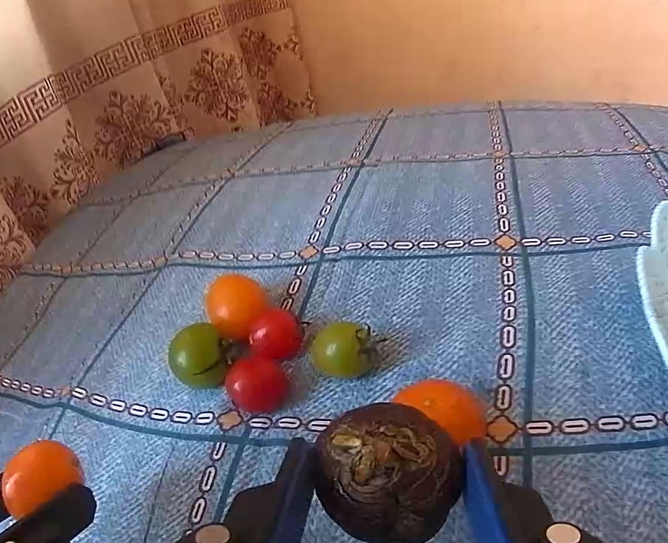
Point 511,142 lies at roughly 37 cm from the camera.
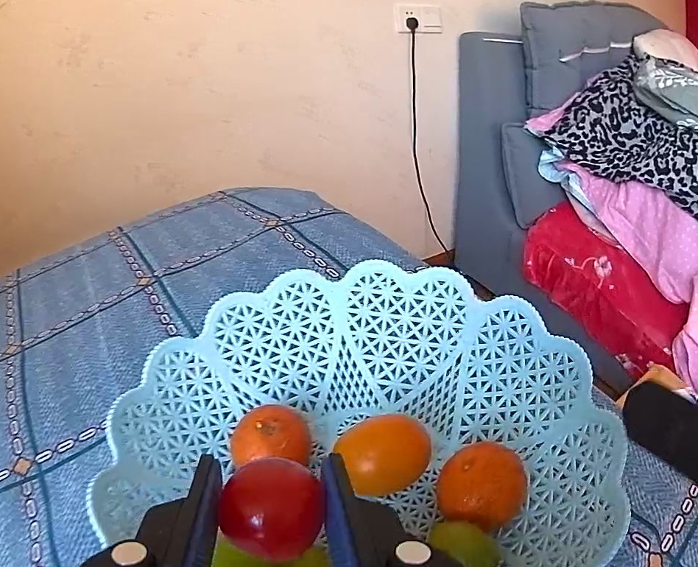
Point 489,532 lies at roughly 16 cm from the camera.
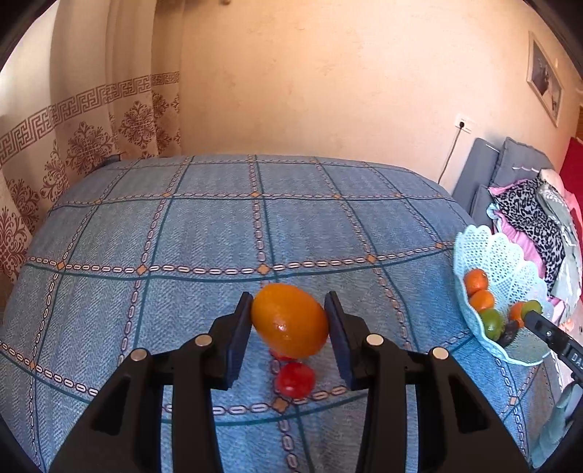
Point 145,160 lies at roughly 37 cm from the camera.
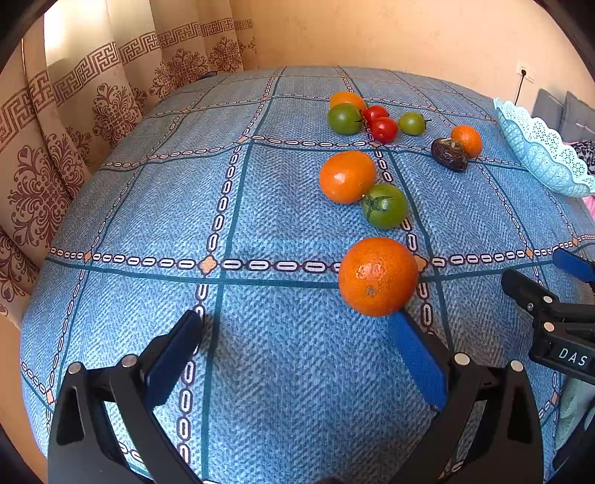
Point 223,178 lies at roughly 17 cm from the camera.
